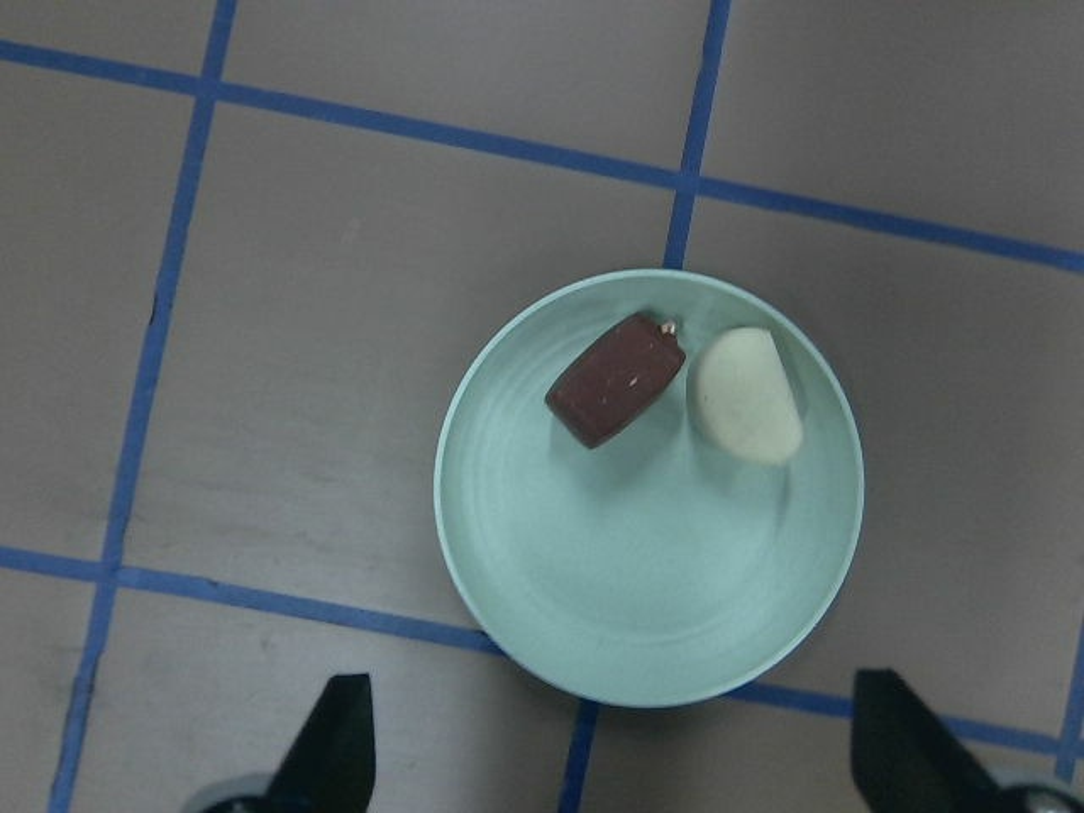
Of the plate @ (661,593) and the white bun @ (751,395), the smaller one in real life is the white bun.
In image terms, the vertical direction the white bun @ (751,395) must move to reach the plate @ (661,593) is down.
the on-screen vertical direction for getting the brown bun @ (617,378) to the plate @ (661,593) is down
